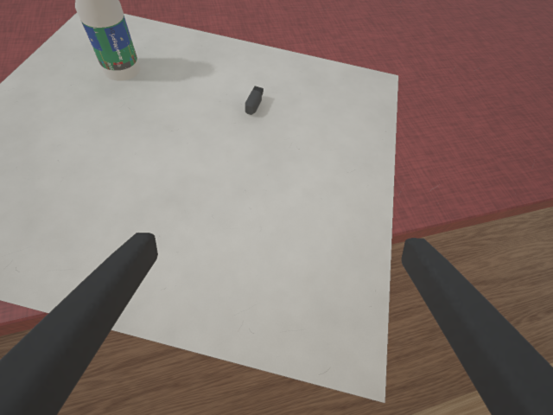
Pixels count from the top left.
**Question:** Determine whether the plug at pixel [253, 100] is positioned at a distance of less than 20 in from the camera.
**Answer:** yes

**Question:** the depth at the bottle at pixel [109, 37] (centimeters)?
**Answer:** It's about 35.9 cm away.

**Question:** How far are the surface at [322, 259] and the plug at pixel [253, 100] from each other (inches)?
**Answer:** About 8.3 in.

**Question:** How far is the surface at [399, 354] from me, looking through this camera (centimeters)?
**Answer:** It's about 111.8 cm away.

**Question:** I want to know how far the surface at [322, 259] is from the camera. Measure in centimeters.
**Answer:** Looks like 30.6 cm.

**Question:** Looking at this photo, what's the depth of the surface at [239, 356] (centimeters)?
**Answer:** The surface at [239, 356] sits about 25.6 cm away.

